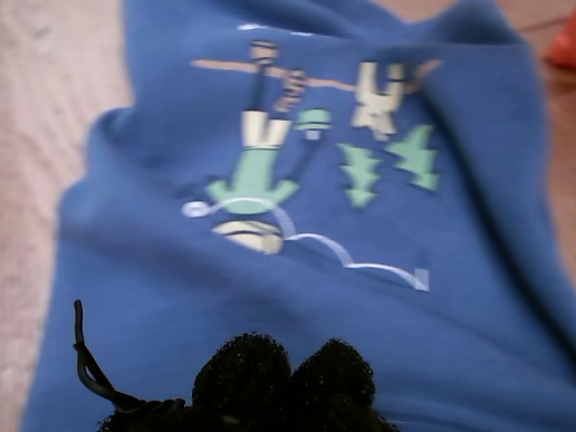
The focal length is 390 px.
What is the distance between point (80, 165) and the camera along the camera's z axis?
213 mm

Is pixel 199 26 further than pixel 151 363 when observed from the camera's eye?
Yes

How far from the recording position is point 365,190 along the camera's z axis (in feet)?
0.65

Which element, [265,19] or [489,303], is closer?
[489,303]

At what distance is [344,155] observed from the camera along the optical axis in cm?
20.6

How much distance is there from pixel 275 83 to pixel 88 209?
11.9 centimetres

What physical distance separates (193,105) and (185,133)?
0.053 feet

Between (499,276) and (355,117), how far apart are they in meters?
0.11

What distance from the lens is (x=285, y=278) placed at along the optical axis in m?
0.17

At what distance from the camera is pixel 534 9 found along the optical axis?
0.27m

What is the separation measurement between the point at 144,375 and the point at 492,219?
175mm

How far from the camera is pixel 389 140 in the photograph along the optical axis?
0.21 meters

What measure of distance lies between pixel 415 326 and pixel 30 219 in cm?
19.3

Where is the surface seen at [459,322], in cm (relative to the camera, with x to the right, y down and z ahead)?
(7.5, 4.7, 17.2)

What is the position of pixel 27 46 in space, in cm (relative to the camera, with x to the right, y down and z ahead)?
(-16.7, -10.8, 24.6)

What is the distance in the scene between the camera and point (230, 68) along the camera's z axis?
217 mm

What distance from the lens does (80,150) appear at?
0.22 meters

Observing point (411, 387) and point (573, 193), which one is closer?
point (411, 387)

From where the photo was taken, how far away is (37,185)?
0.20 metres

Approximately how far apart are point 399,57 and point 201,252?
16.2 centimetres

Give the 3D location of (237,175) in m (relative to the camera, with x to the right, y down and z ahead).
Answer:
(-0.026, -0.020, 0.197)
